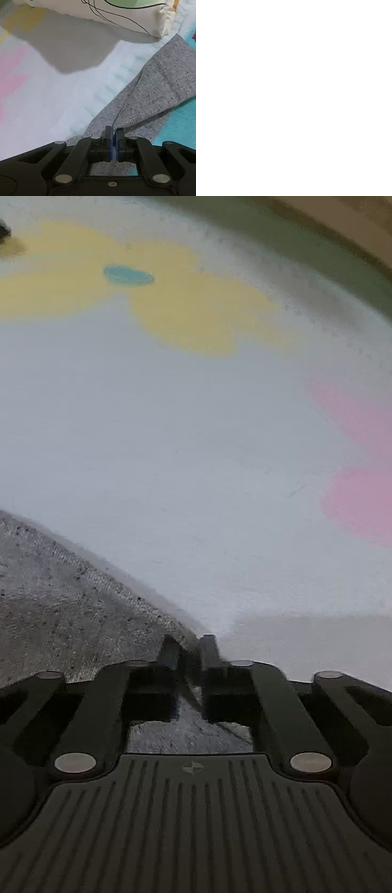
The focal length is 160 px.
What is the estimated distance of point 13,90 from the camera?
11.43 inches

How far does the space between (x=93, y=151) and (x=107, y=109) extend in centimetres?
10.2

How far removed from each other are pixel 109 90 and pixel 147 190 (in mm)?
168

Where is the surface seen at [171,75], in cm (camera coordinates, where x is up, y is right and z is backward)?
(2.4, 7.7, -16.1)

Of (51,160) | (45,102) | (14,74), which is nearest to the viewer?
(51,160)

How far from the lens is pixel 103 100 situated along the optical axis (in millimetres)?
211

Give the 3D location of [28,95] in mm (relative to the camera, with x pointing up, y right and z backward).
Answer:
(4, -120, -268)

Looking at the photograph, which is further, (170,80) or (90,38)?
(90,38)

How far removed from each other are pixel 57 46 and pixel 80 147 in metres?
0.242

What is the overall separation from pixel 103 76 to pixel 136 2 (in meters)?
0.109

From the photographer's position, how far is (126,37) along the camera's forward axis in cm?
23.6

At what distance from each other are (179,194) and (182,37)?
0.708ft

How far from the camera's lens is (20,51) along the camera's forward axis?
33.5cm

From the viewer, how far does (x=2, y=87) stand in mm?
309

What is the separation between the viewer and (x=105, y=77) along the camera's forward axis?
0.732 feet

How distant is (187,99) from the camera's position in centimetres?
16.9

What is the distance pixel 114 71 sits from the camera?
0.221m

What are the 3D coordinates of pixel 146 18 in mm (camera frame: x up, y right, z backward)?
(101, 60, -186)

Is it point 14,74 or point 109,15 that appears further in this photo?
point 14,74

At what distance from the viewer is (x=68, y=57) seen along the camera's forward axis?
266 millimetres

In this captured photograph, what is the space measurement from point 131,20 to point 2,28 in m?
0.454

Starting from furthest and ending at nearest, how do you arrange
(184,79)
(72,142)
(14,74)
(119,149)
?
(14,74) > (72,142) > (184,79) > (119,149)

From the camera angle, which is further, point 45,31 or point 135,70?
point 45,31
